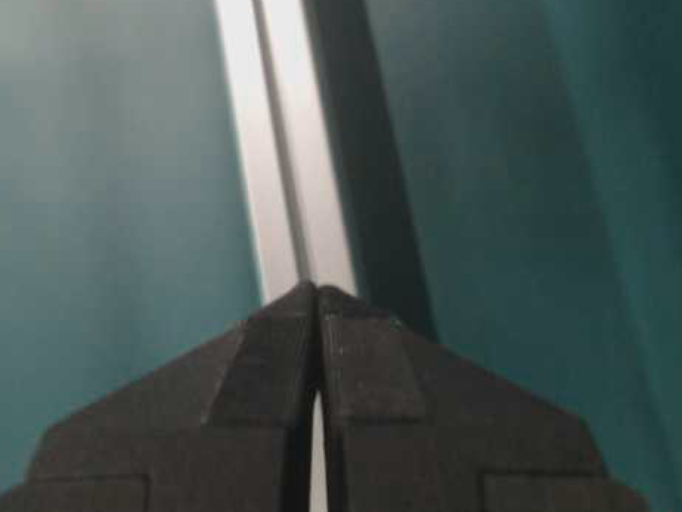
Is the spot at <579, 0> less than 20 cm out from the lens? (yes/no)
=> no
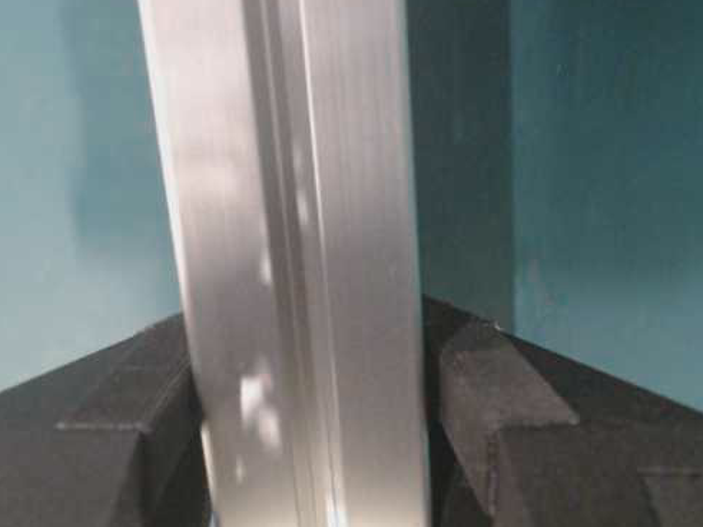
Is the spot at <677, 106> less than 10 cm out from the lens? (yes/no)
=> no
